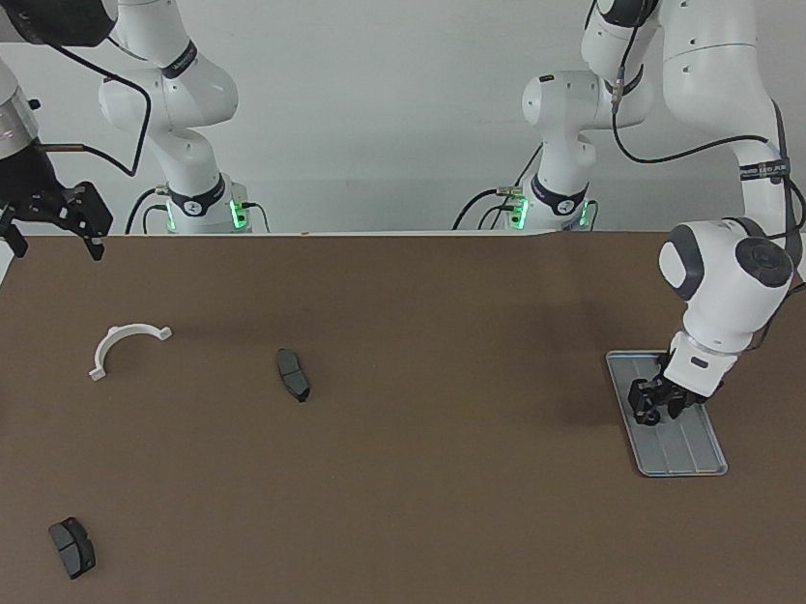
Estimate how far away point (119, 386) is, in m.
1.018
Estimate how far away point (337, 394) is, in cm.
101.6
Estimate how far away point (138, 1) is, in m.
0.949
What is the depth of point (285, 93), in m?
1.651
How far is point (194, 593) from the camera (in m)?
0.824
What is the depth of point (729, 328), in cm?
74.2
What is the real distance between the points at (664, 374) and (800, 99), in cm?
147.0
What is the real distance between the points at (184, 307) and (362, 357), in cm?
35.8
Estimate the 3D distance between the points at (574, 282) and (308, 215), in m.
1.108
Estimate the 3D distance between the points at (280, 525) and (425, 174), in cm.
134.5
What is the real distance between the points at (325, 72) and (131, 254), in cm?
77.3
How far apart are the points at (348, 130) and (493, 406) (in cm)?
109.4
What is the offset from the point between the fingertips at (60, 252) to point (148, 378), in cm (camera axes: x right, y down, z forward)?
-1.9, 16.8, 31.4
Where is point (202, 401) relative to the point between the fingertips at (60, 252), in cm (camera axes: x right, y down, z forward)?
8.2, 20.6, 29.1
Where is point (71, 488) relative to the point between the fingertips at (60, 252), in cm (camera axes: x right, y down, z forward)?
-9.0, 33.0, 19.5
